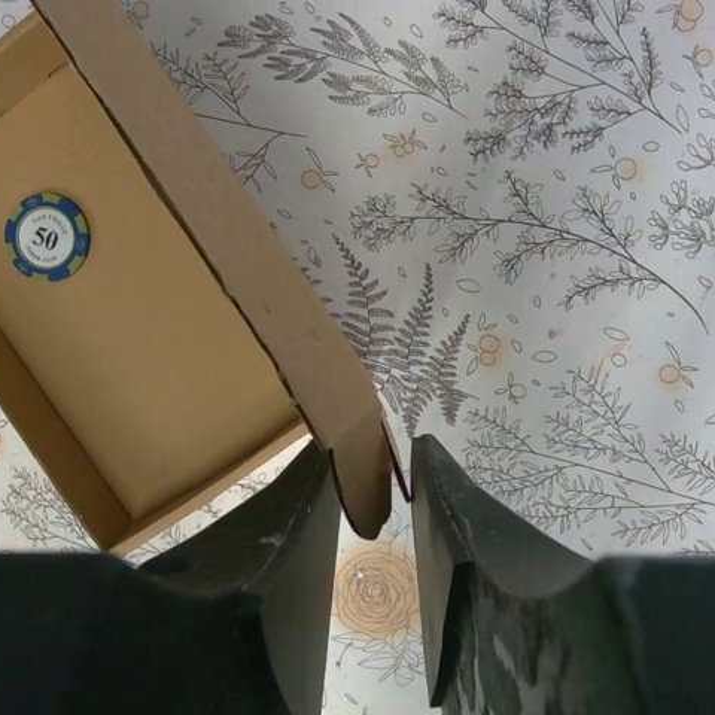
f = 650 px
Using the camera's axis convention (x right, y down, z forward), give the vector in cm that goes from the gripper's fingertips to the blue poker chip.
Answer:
(-15.2, -8.0, 14.4)
